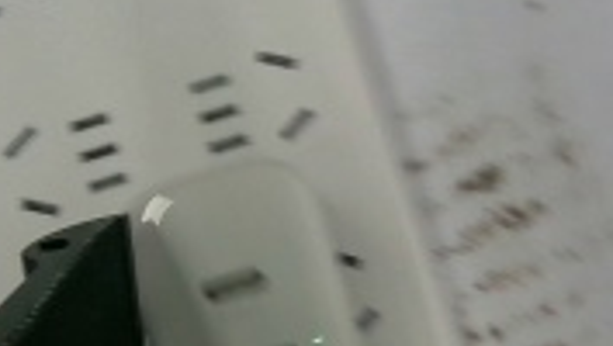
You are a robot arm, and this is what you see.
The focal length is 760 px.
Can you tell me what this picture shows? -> It is a blurry close-up of a pale rounded block, which looks like a charger, on a white surface with dark slots like those of a power strip.
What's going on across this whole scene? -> A whitish block with rounded corners and a dark slot sits over a white panel dotted with short dark slots. A black piece, probably part of the gripper, pokes in at the lower left. To the right of the panel is a pale surface with brownish marks, and the whole view is rather blurry.
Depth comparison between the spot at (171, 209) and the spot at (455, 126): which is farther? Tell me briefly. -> I think the spot at (455, 126).
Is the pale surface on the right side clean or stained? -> Stained with brown smudges
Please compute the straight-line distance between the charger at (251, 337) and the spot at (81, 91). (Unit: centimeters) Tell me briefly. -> 6.1 cm
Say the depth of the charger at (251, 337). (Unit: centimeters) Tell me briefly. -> The charger at (251, 337) sits about 13.7 cm away.
